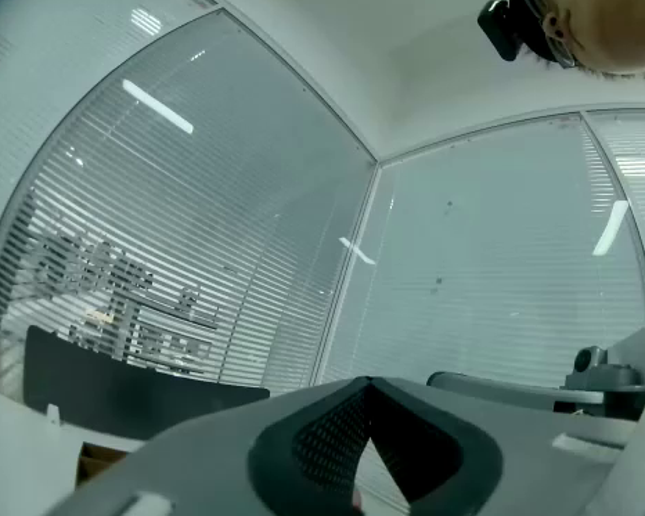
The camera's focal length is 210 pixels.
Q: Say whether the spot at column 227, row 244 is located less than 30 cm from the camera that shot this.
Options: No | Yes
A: No
